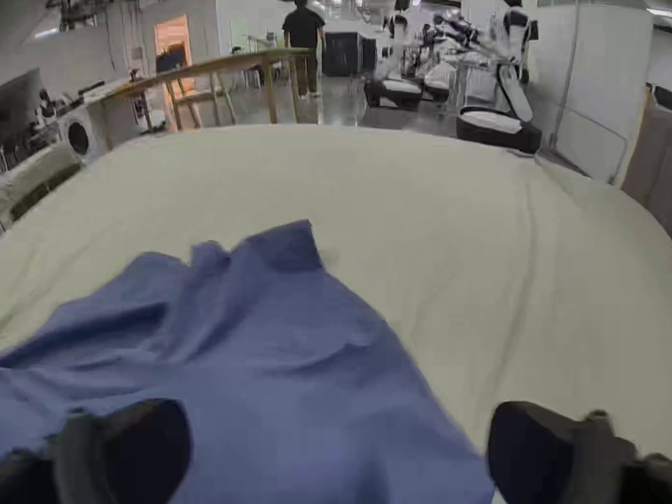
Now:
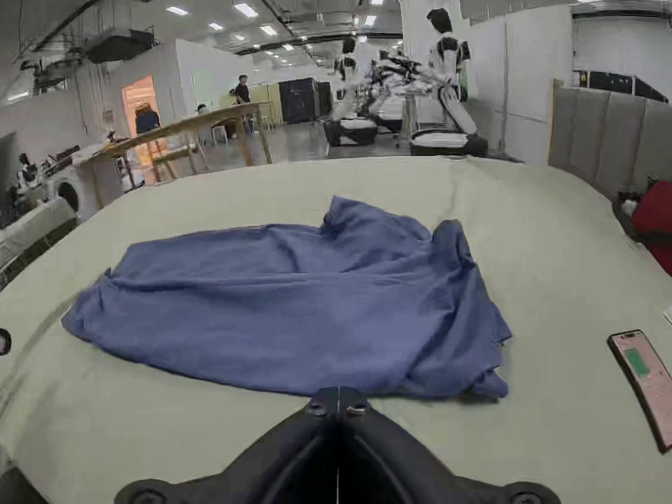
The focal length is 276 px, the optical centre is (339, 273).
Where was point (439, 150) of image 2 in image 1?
[491, 134]
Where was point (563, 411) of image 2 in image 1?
out of view
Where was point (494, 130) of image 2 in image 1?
[548, 121]
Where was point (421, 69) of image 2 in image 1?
[482, 40]
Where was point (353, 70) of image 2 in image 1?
[404, 30]
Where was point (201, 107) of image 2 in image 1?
[236, 49]
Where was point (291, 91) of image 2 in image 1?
[334, 43]
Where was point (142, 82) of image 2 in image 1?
[176, 21]
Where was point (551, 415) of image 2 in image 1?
out of view
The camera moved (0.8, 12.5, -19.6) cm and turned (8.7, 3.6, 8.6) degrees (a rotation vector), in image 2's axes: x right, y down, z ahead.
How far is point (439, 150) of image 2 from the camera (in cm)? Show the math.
Match in image 1: (491, 134)
Lens distortion: too large to triangulate
Estimated depth ~ 212.5 cm
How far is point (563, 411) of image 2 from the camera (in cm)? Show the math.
Match in image 1: out of view, so can't triangulate
Estimated depth ~ 17.9 cm
